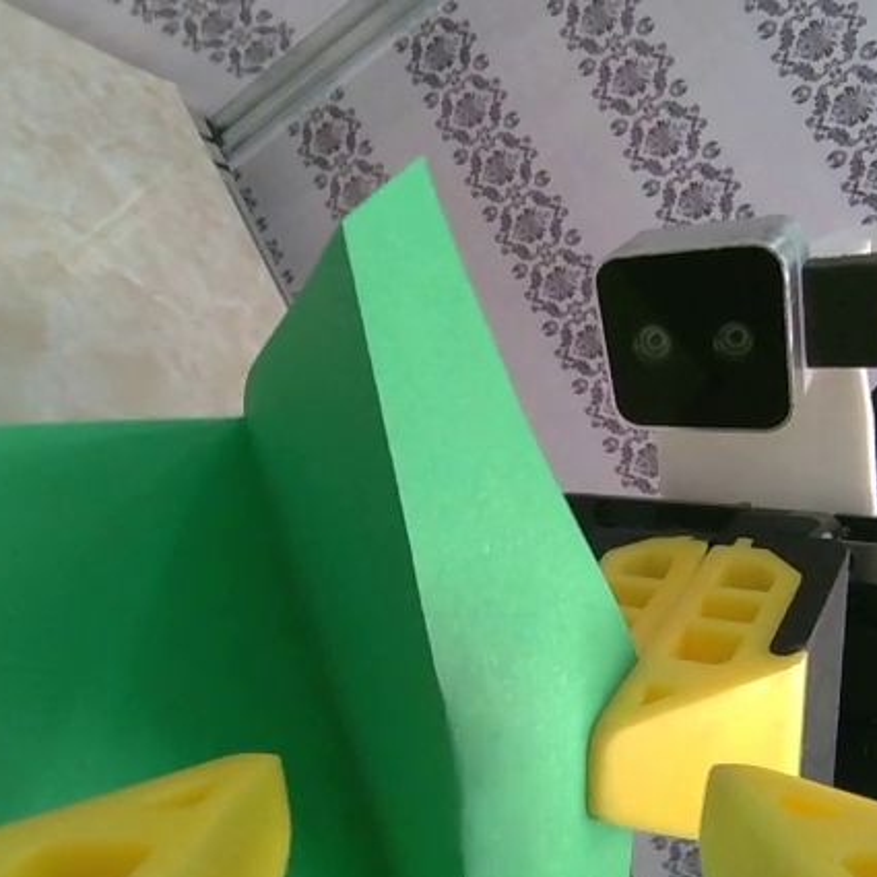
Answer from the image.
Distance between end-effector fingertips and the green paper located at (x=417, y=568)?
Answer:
Around 2.9 cm, I'd say.
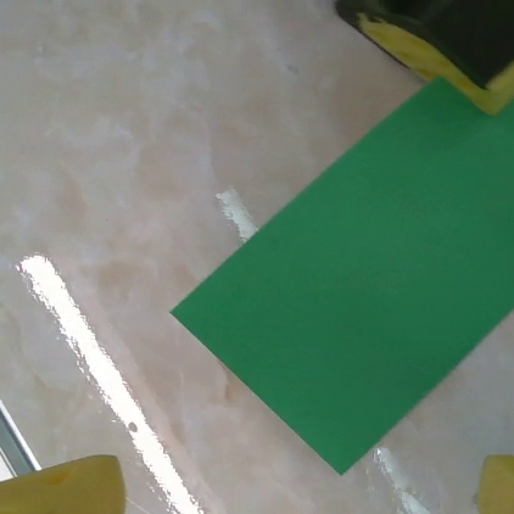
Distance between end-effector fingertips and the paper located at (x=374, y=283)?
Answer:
Around 11.0 cm, I'd say.
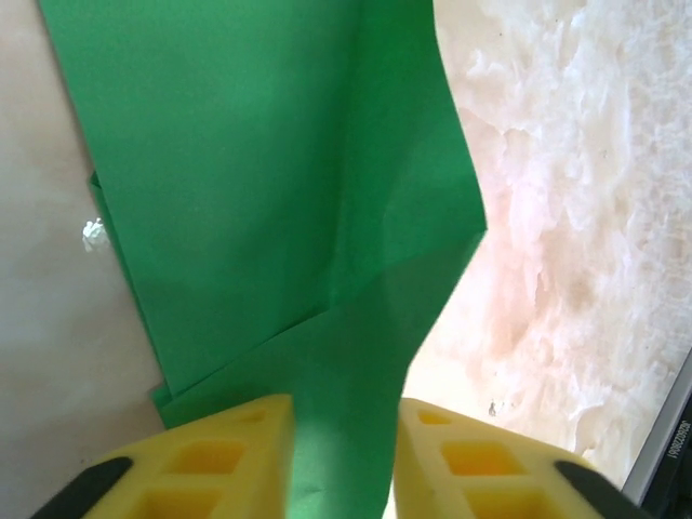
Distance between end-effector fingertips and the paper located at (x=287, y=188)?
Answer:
Around 5.4 cm, I'd say.
